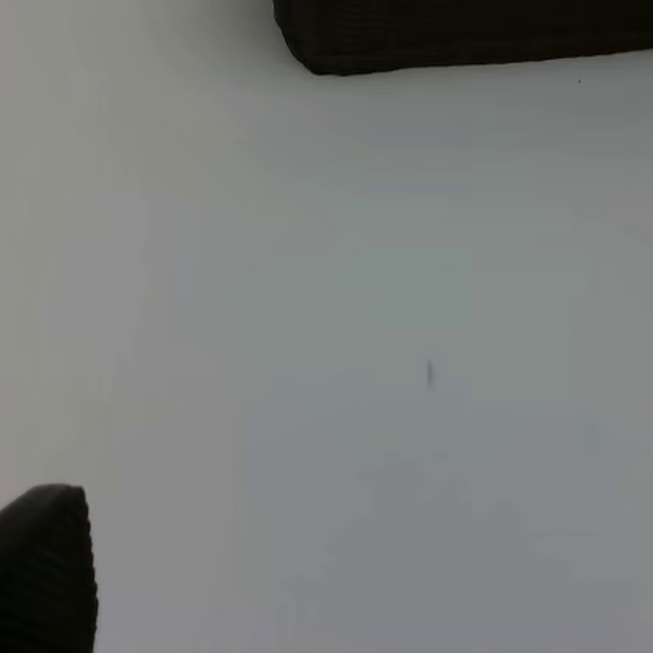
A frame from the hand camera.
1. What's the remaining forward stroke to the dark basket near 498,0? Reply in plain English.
The along-axis distance from the fingertips to the dark basket near 498,0 works out to 40 cm.
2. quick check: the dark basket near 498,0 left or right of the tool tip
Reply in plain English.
With respect to the fingers, the dark basket near 498,0 is located on the right.
